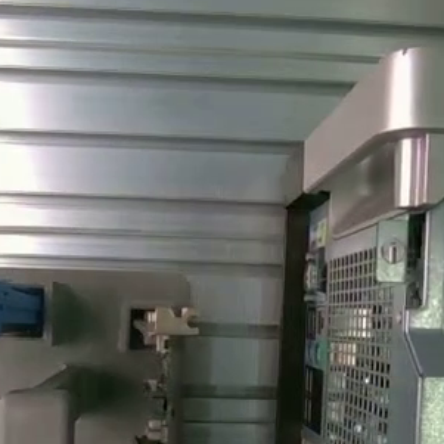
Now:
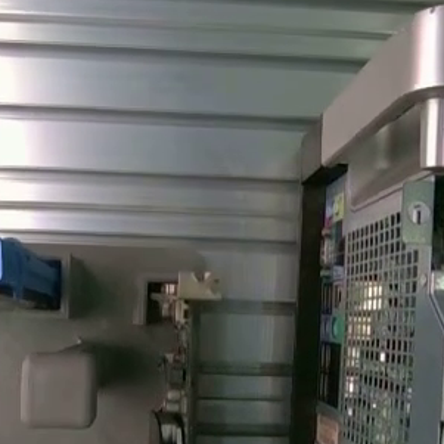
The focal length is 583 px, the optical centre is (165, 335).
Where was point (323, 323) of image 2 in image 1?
[307, 348]
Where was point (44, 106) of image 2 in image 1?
[34, 131]
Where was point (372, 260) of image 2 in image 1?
[352, 290]
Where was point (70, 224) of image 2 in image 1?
[57, 249]
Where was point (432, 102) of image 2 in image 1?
[406, 142]
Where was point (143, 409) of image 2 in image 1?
[127, 434]
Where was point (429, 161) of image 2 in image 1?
[403, 201]
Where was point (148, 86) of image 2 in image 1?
[132, 110]
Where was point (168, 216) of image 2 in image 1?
[153, 240]
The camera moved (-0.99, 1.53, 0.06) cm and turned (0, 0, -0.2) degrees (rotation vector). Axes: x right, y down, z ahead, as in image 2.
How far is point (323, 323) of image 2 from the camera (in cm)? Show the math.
Match in image 1: (307, 348)
Lens distortion: small
Without the rotation = (307, 348) rotated by (0, 0, 0.2) degrees = (307, 348)
Shift in y = 348 - 323 = 25 px
Pixels from centre = 348 - 335 = 13 px
Depth = (focal length * move down - pixels from centre * move ahead) / shift = (583 * 1.53 - 13 * 0.06) / 25 = (891.99 - 0.78) / 25 = 891.21 / 25 = 35.6 cm
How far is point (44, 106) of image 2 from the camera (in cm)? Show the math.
Match in image 1: (34, 131)
Lens distortion: small
Without the rotation = (34, 131) rotated by (0, 0, 0.2) degrees = (35, 131)
Shift in y = 131 - 106 = 25 px
Pixels from centre = 131 - 335 = -204 px
Depth = (focal length * move down - pixels from centre * move ahead) / shift = (583 * 1.53 - (-204) * 0.06) / 25 = (891.99 - (-12.24)) / 25 = 904.23 / 25 = 36.2 cm
